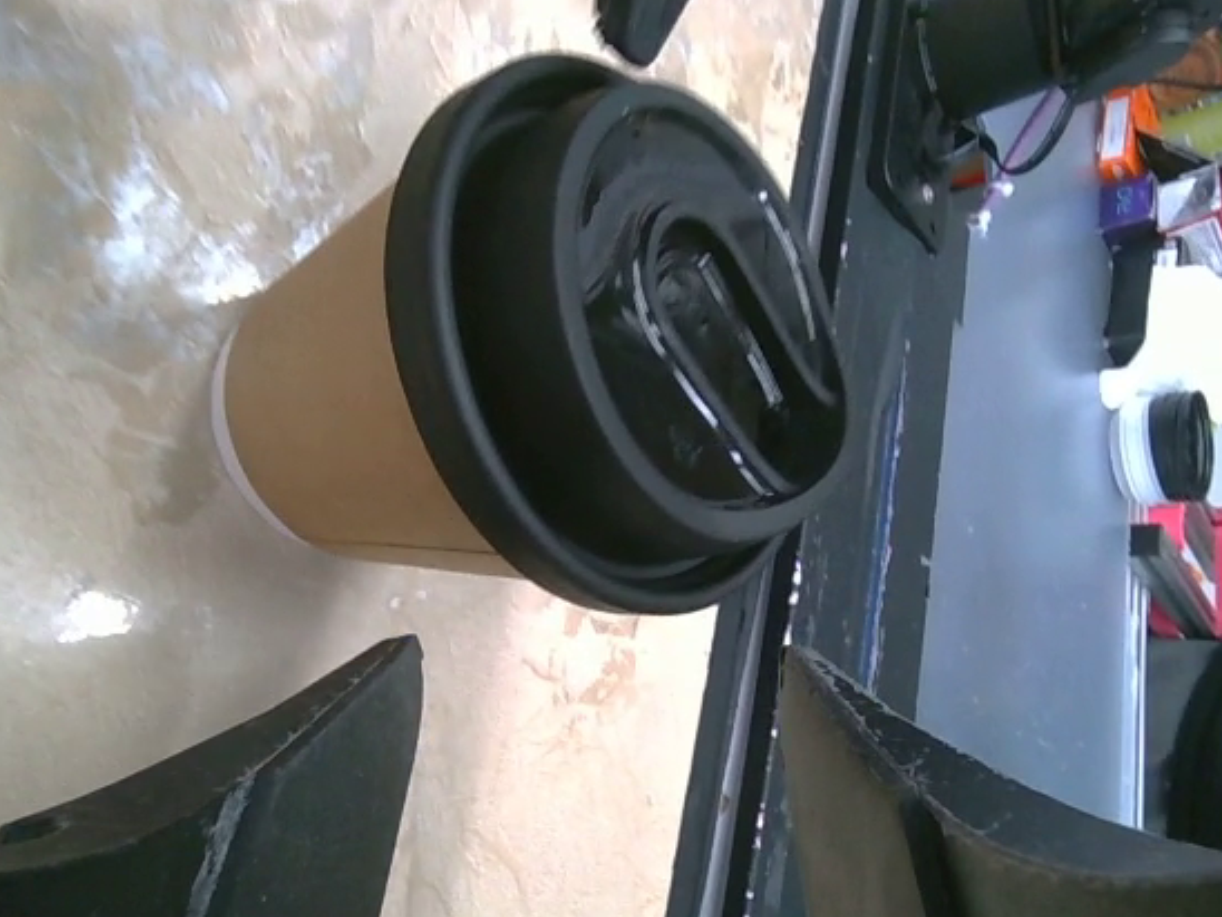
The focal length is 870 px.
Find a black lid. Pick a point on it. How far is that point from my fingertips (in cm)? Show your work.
Where the fingertips would meet: pixel (597, 668), depth: about 14.8 cm
Black lid: pixel (609, 306), depth: about 11.6 cm
Ahead = object depth - fingertip depth = 11.6 - 14.8 = -3.2 cm
Right of the fingertips: about 0.3 cm
Down from the fingertips: about -5.4 cm
Distance = sqrt(ahead^2 + right^2 + down^2) = sqrt((-3.2)^2 + 0.3^2 + (-5.4)^2) = 6.3 cm
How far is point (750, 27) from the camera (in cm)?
35.1
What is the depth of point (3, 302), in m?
0.152
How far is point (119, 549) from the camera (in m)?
0.164
